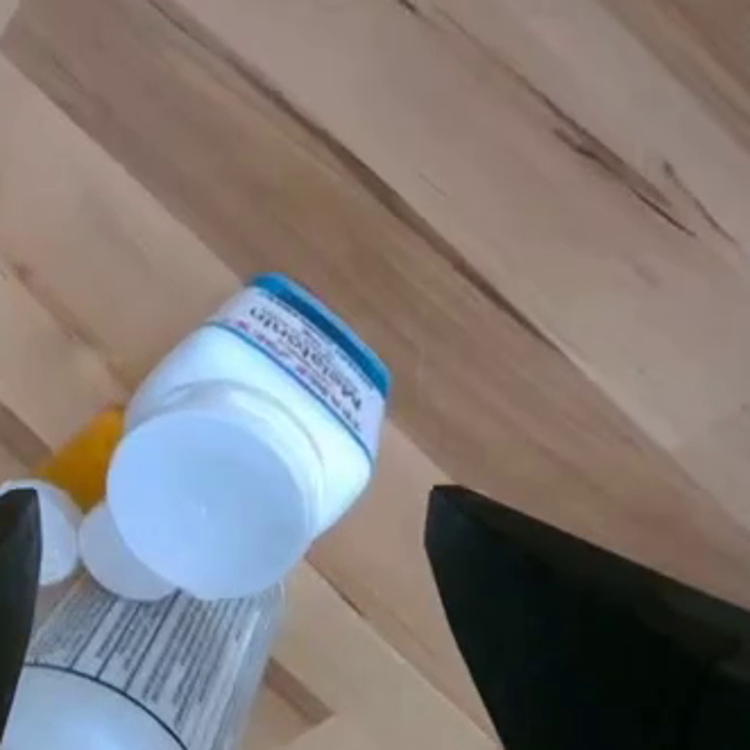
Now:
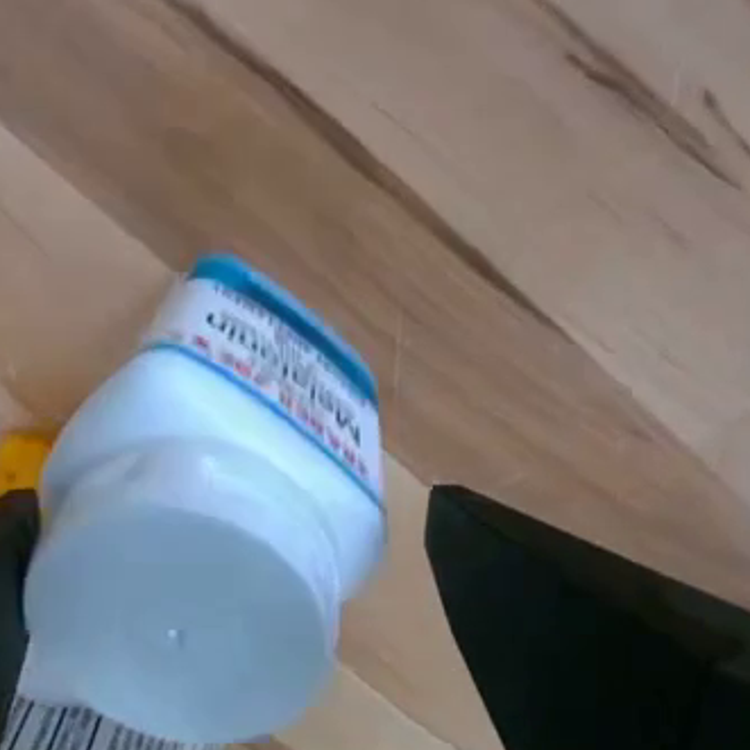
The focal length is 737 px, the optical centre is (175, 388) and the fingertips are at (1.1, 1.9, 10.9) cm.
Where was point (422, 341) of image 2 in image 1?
[441, 351]
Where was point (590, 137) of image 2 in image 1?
[574, 193]
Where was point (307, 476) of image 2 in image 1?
[312, 422]
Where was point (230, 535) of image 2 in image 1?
[246, 439]
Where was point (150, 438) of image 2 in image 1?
[200, 380]
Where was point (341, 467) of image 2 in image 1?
[338, 420]
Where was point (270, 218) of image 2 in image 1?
[323, 248]
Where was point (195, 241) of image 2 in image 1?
[261, 264]
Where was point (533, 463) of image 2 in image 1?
[532, 458]
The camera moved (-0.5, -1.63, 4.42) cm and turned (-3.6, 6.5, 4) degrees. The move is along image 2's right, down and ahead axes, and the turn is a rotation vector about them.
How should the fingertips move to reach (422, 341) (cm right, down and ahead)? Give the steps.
In image 1: (441, 351)
Lens distortion: small
Without the rotation = (441, 351) rotated by (3.6, -6.5, -4) degrees = (346, 291)
Parallax in x = 346 − 422 = -76 px
Pixels from centre = 346 − 175 = 171 px
Depth = (focal length × move right − pixels from centre × move ahead) / parallax = (737 × (-0.5) − 171 × 4.42) / (-76) = (-368.5 − 755.82) / (-76) = -1124.32 / (-76) = 14.8 cm
Right of the camera = (x − centre x) × depth / focal length = (422 − 175) × 14.8 / 737 = 5.0 cm
Down from the camera = (y − centre y) × depth / focal length = (341 − 388) × 14.8 / 737 = -0.9 cm
From the fingertips = (right, down, depth) − fingertips = (5.0, -0.9, 14.8) − (1.1, 1.9, 10.9) = (3.9, -2.8, 3.9) cm
Between the fingers? no
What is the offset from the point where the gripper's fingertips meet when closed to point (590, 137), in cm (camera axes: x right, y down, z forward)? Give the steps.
In image 1: (574, 193)
Lens distortion: small
Without the rotation = (574, 193) rotated by (3.6, -6.5, -4) degrees = (463, 130)
Parallax in x = 463 − 590 = -127 px
Pixels from centre = 463 − 175 = 288 px
Depth = (focal length × move right − pixels from centre × move ahead) / parallax = (737 × (-0.5) − 288 × 4.42) / (-127) = (-368.5 − 1272.96) / (-127) = -1641.46 / (-127) = 12.9 cm
Right of the camera = (x − centre x) × depth / focal length = (590 − 175) × 12.9 / 737 = 7.3 cm
Down from the camera = (y − centre y) × depth / focal length = (137 − 388) × 12.9 / 737 = -4.4 cm
From the fingertips = (right, down, depth) − fingertips = (7.3, -4.4, 12.9) − (1.1, 1.9, 10.9) = (6.2, -6.3, 2.0) cm
Between the fingers? no
